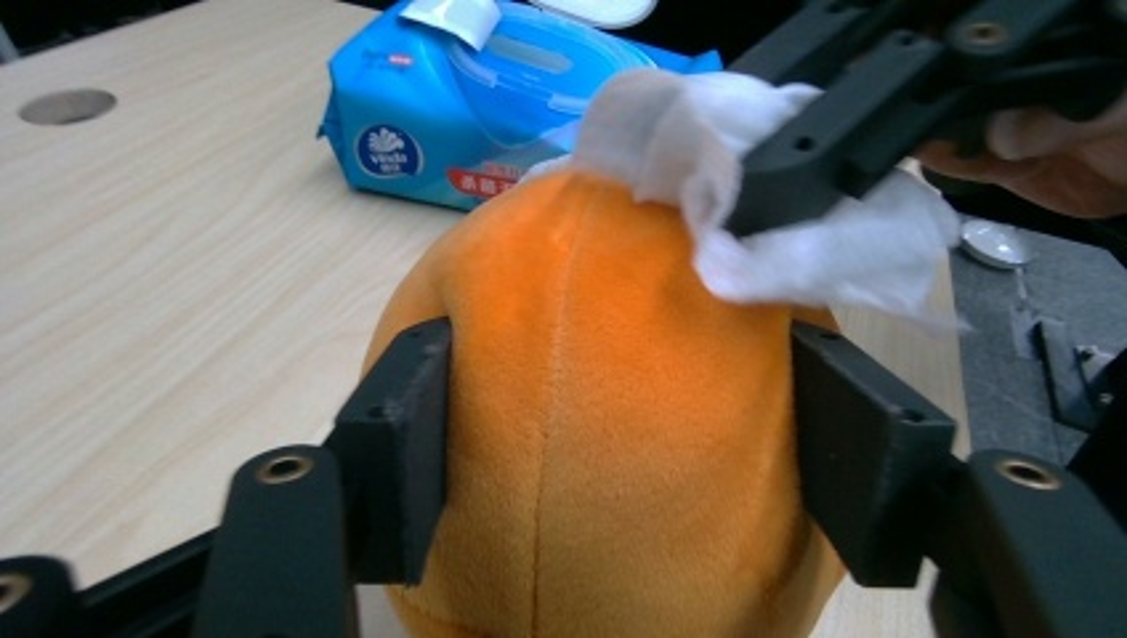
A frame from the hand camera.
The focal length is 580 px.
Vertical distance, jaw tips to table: 0.10 meters
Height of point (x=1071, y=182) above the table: 0.10 meters
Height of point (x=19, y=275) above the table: 0.00 meters
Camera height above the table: 0.18 meters
